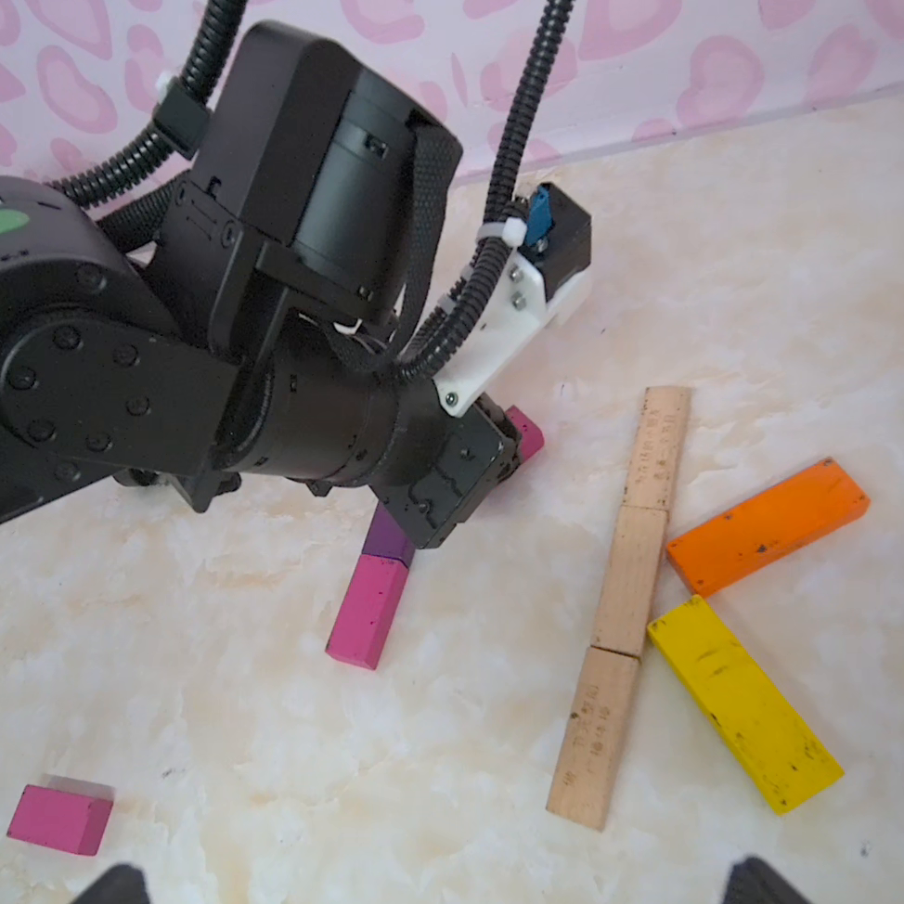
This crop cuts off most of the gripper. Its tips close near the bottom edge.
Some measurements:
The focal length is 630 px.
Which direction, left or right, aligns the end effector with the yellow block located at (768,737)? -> right
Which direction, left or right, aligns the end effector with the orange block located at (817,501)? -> right
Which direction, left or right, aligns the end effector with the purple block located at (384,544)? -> left
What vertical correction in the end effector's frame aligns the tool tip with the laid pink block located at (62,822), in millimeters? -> 214 millimeters down
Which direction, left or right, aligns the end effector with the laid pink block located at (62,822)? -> left
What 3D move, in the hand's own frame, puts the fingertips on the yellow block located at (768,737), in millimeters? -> 146 millimeters right; 100 millimeters down; 143 millimeters forward
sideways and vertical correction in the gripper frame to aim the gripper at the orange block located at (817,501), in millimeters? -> 189 millimeters right; 30 millimeters down
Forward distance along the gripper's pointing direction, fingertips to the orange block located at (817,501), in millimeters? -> roughly 219 millimeters
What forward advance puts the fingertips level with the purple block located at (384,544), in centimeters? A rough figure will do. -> roughly 28 centimeters
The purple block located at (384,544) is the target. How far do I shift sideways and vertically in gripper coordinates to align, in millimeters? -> 26 millimeters left; 81 millimeters down
